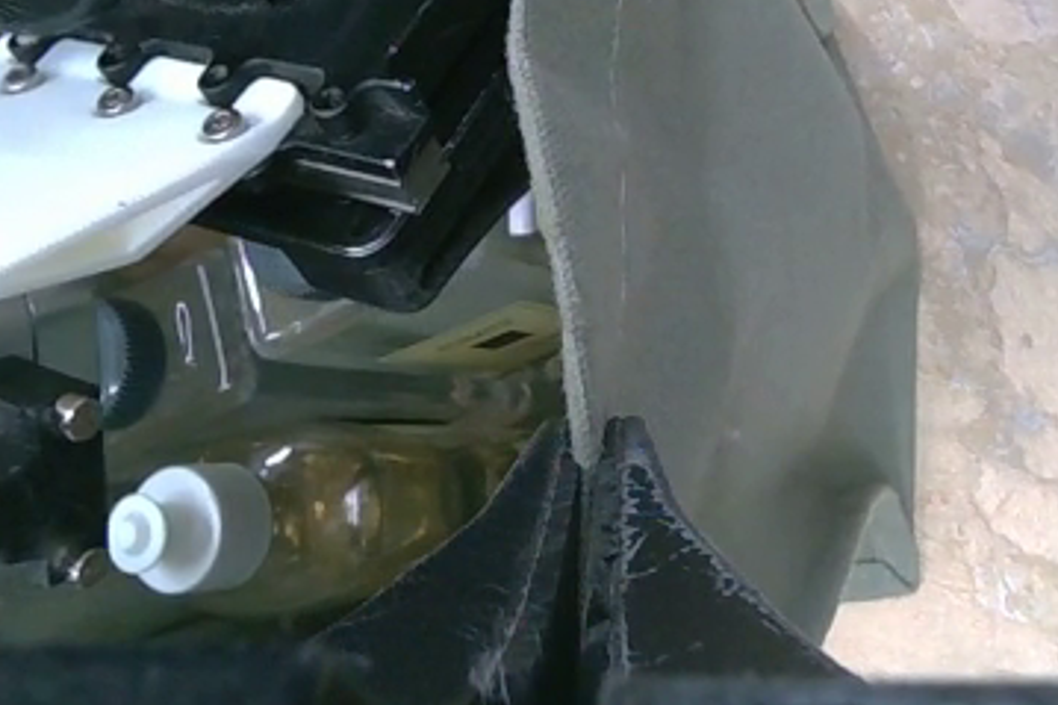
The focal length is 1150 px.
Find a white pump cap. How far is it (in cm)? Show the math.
Position in the image: (190, 529)
Opposite edges: (186, 466), (195, 590)
Size in pixels = sqrt((195 - 186)**2 + (590 - 466)**2) = 124 px
Actual size ~ 2.9 cm
Depth = focal length * actual size / size in pixels = 1150 * 2.9 / 124 = 26.9 cm
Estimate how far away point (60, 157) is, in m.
0.145
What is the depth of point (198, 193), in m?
0.143
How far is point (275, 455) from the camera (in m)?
0.295
